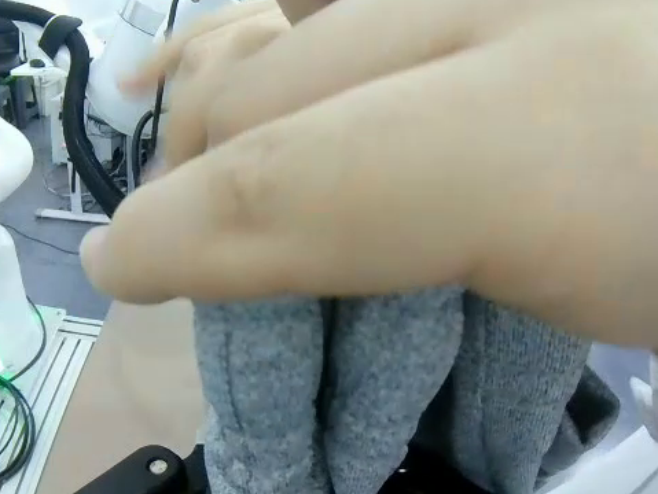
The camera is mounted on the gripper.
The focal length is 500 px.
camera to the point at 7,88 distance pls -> Roughly 3018 millimeters.
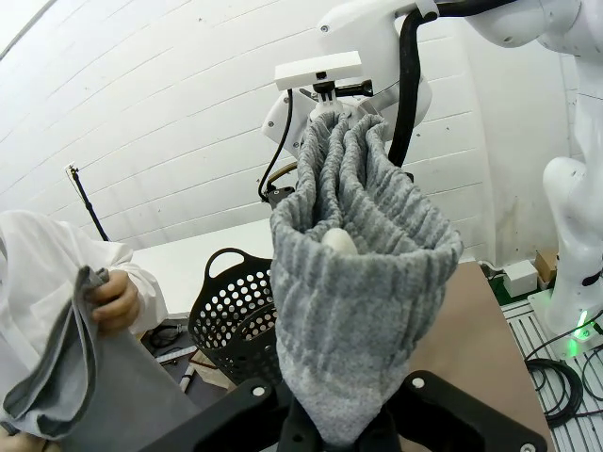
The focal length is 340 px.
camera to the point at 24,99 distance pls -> Roughly 1675 millimeters.
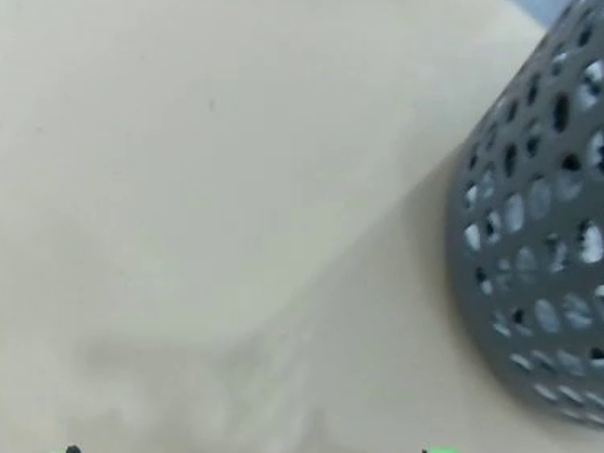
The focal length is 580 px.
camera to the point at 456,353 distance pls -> Roughly 285 millimeters.
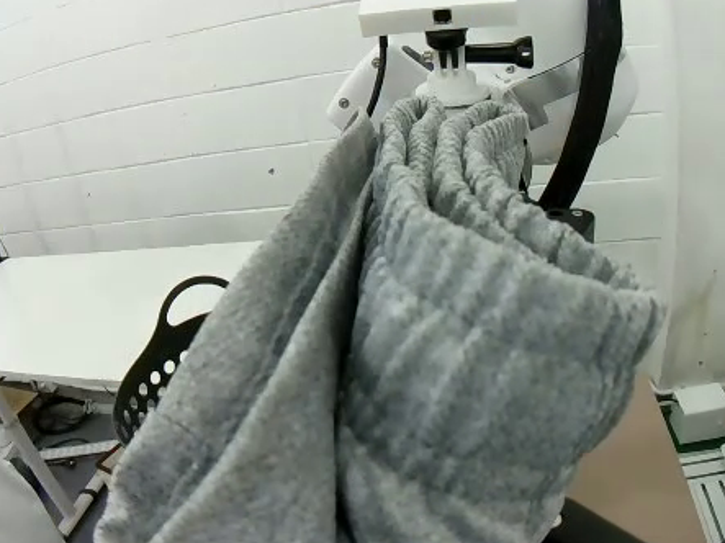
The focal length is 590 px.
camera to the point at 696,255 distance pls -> Roughly 1641 millimeters.
